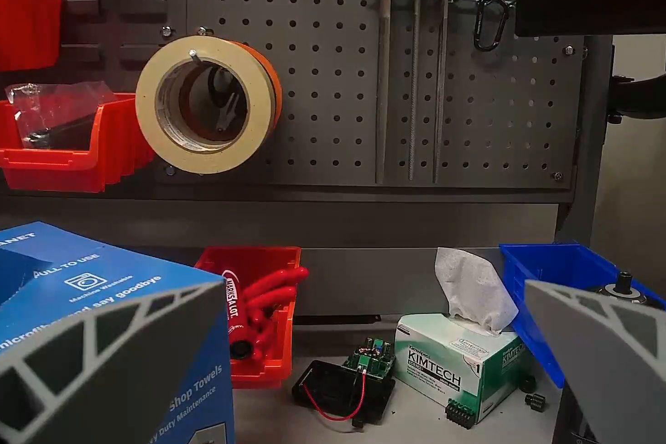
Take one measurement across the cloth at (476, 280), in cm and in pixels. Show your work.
Actual span ≈ 7.5 cm
Endpoints: (463, 318), (485, 259)
Span in pixels = √((485 − 463)² + (318 − 259)²) = 63 px
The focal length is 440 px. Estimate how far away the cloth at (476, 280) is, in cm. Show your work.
Distance from the camera = focal length × actual span / span in pixels = 440 × 7.5 / 63 = 52.4 cm
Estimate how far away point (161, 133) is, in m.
0.365
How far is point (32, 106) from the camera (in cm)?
34.5
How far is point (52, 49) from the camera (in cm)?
43.3
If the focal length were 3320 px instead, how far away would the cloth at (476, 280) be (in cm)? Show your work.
Distance from the camera = focal length × actual span / span in pixels = 3320 × 7.5 / 63 = 395.2 cm
